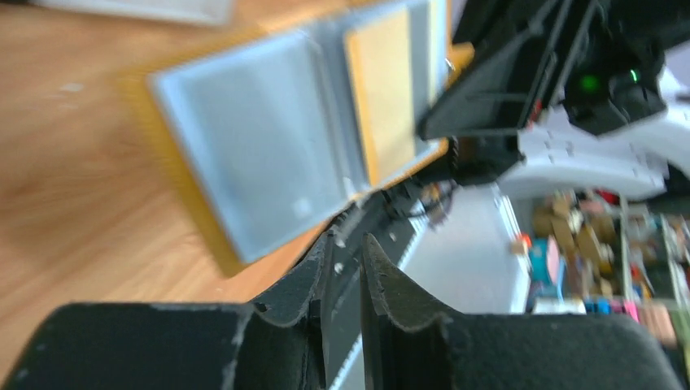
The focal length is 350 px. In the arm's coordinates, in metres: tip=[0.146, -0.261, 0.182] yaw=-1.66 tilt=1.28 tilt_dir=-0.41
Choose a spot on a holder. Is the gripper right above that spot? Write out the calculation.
Holder: pixel (253, 154)
Where the gripper would land: (283, 247)
Gap right in the picture ≈ -0.034 m
Gap up in the picture ≈ 0.035 m
Picture right, in the arm's axes = (cos(yaw), sin(yaw)) = (cos(-1.66), sin(-1.66)) = (-0.089, -0.996)
Picture up, in the arm's axes = (-sin(yaw), cos(yaw)) = (0.996, -0.089)
Move = gap right × picture right + gap up × picture up = -0.034 × (-0.089, -0.996) + 0.035 × (0.996, -0.089) = (0.038, 0.031) m
New position = tip + move = (0.146, -0.261) + (0.038, 0.031) = (0.184, -0.230) m
Length of the move = √(0.038² + 0.031²) = 0.049 m
Lined up (within 0.02 m)? 0.049 ≥ 0.02, so no
